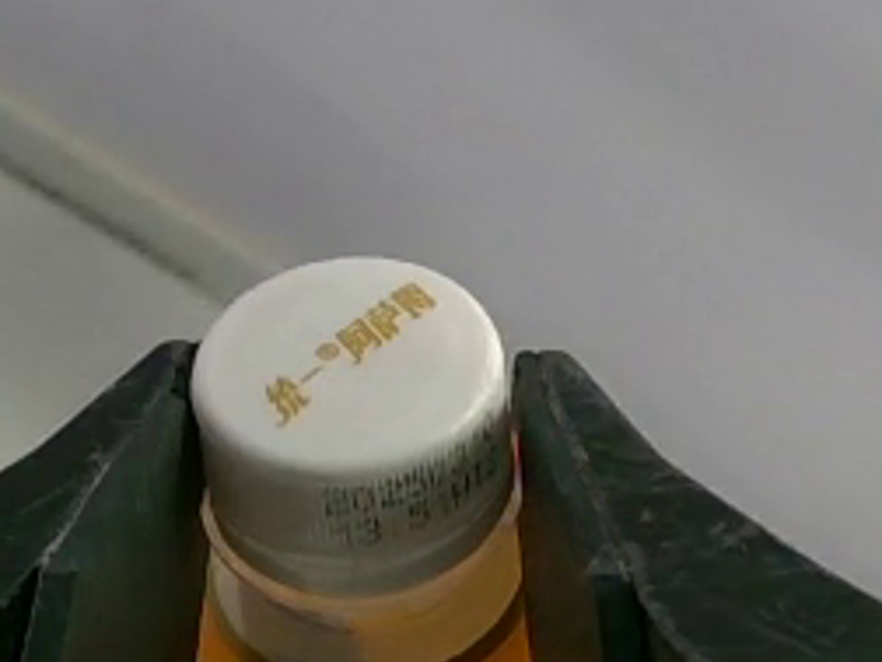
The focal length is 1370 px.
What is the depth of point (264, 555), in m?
0.128
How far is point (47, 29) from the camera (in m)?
0.592
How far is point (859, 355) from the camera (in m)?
0.630
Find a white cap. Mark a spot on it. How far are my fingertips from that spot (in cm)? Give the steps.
Where the fingertips would meet: at (365, 375), depth ≈ 14.9 cm
White cap: at (351, 380), depth ≈ 12.8 cm
Forward = object depth - fingertip depth = 12.8 - 14.9 = -2.1 cm
Right of the fingertips ≈ 0.0 cm
Down from the fingertips ≈ -0.2 cm
Straight-line distance = sqrt(forward^2 + right^2 + down^2) = sqrt((-2.1)^2 + 0.0^2 + (-0.2)^2) = 2.1 cm
